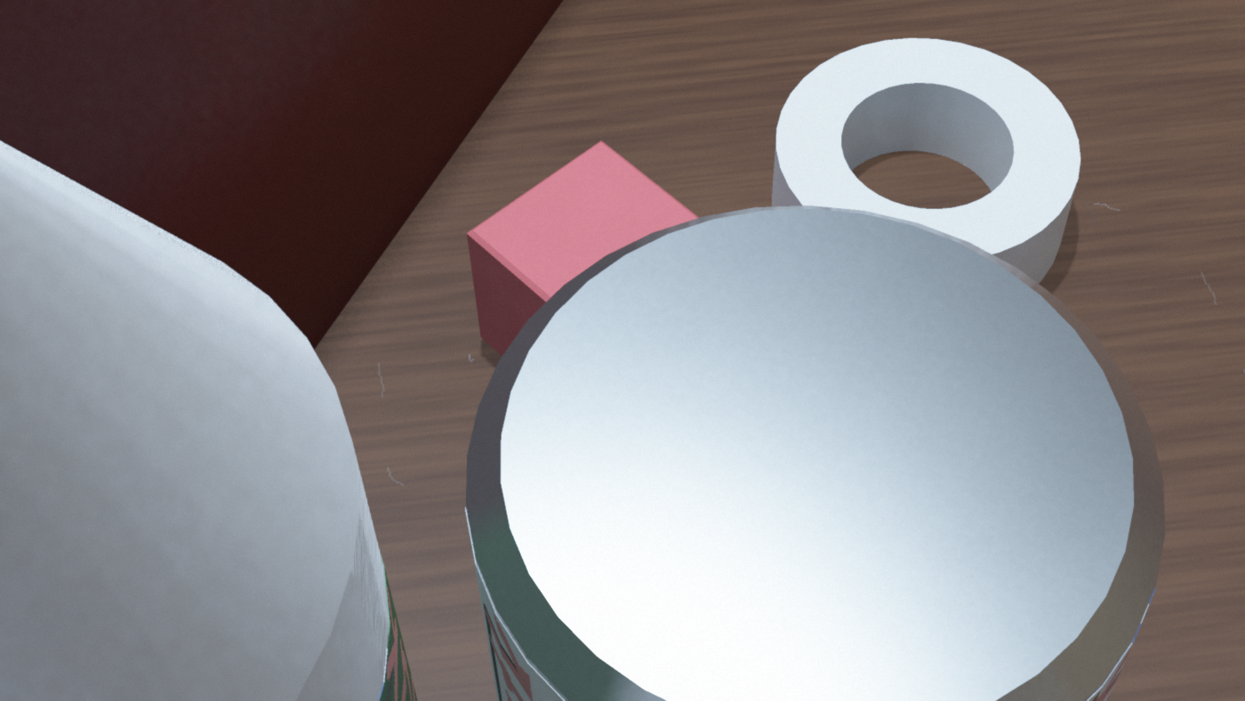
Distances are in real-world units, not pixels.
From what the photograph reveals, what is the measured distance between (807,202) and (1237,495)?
9.1 cm

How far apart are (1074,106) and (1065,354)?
0.608 ft

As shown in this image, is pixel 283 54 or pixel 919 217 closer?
pixel 283 54

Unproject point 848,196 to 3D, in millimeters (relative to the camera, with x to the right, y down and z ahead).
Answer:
(41, -28, 333)

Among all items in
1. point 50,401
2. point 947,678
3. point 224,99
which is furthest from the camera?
point 224,99

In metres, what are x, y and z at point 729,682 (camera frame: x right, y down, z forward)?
(0.010, 0.032, 0.176)

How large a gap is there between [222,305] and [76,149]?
0.373 feet

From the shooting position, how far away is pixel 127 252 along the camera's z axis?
13.4cm

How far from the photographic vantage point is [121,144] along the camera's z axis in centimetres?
25.7

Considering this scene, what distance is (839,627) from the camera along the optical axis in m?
0.18

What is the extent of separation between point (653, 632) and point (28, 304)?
7.9 centimetres

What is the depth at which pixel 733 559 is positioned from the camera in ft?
0.60

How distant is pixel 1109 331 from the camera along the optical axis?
0.34 meters

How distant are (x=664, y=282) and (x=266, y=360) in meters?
0.07

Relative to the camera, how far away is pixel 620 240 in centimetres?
31.1

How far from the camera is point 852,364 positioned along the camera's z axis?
0.649 feet

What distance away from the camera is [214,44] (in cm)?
27.1

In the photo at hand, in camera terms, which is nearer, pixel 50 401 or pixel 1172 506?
pixel 50 401

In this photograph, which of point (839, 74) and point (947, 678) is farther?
point (839, 74)

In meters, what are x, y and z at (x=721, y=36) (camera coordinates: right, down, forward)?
(0.021, -0.066, 0.385)

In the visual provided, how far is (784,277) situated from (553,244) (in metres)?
0.11

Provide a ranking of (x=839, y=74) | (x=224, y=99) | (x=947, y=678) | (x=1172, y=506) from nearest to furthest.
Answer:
(x=947, y=678), (x=224, y=99), (x=1172, y=506), (x=839, y=74)

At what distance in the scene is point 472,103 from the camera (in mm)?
366
